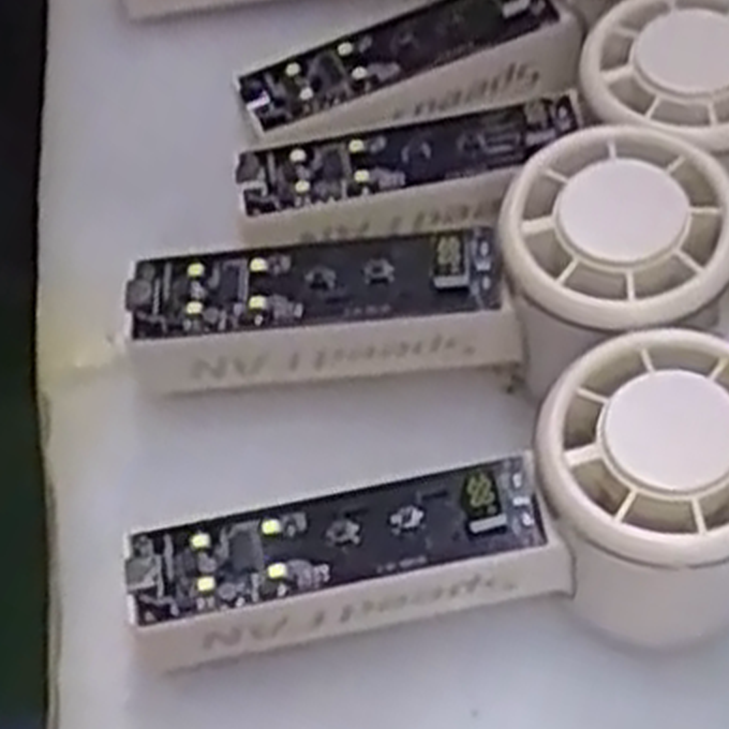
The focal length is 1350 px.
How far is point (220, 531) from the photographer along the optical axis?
0.304 m

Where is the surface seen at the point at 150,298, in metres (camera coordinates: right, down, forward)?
(-0.053, -0.016, 0.342)

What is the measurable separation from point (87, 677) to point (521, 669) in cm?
10.4

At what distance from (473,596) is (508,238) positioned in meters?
0.085

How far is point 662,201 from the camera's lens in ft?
1.047

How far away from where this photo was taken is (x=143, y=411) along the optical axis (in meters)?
0.364

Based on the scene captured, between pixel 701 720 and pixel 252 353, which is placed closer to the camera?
pixel 701 720

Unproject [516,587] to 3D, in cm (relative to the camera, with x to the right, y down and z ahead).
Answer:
(3.5, 5.1, 30.7)

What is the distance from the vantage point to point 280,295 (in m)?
0.337

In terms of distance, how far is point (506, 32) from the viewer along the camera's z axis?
1.268 ft

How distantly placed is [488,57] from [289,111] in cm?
5.9

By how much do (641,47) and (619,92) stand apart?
14mm

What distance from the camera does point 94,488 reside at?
1.172ft

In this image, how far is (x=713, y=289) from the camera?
31.1 centimetres

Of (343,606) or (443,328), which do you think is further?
(443,328)

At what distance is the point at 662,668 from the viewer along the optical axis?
31.7 centimetres

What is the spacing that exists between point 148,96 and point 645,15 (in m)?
0.156

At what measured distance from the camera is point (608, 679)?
0.314 metres

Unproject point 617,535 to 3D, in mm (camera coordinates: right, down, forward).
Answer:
(53, 35, 276)

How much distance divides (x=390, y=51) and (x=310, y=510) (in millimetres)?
151
